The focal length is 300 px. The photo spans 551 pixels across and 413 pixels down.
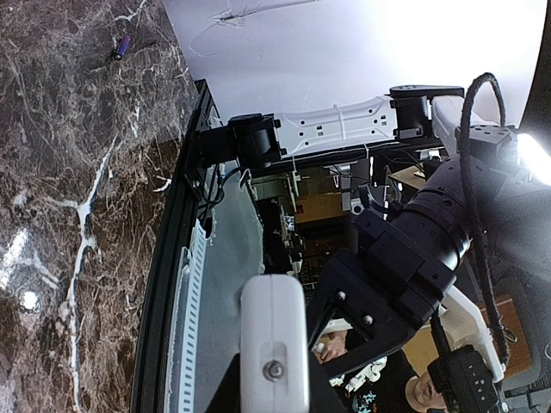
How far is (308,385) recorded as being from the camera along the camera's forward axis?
0.061 m

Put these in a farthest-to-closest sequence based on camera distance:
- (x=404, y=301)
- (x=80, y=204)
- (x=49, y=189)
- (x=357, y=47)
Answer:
(x=357, y=47)
(x=80, y=204)
(x=49, y=189)
(x=404, y=301)

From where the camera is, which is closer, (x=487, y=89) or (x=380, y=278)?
(x=380, y=278)

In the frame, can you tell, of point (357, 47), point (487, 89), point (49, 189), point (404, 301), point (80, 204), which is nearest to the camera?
point (404, 301)

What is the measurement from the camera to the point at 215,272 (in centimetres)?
49.9

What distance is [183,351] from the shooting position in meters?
0.325

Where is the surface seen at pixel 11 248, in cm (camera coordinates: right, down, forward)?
(-16.2, 2.5, 13.6)

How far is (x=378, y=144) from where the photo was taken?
2.468ft

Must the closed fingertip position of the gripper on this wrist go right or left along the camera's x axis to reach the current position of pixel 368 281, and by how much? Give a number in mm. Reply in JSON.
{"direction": "right", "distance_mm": 53}

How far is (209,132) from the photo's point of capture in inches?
19.11

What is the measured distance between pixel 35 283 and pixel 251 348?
0.174 meters

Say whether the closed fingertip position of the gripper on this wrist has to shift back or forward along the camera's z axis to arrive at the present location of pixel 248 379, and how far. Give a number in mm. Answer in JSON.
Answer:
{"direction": "back", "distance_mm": 31}

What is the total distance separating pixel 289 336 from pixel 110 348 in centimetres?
21.7

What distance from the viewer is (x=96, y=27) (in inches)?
9.46

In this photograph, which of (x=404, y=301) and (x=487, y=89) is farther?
(x=487, y=89)

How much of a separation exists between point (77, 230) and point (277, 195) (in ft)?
14.162

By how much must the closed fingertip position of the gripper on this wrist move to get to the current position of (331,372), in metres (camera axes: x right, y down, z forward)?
(0.033, 0.037, 0.051)

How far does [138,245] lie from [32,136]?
159mm

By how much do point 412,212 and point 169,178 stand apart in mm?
314

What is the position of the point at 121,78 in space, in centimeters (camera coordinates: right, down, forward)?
(-17.0, -15.0, 29.1)

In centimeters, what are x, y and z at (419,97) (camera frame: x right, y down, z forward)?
(23.7, -17.3, 40.0)

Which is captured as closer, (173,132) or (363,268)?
(363,268)

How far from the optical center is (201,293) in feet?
1.363

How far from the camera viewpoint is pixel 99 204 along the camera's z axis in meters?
0.237

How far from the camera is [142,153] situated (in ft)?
1.070

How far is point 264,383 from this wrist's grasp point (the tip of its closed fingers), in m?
0.035

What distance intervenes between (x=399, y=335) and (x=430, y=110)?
0.387 m
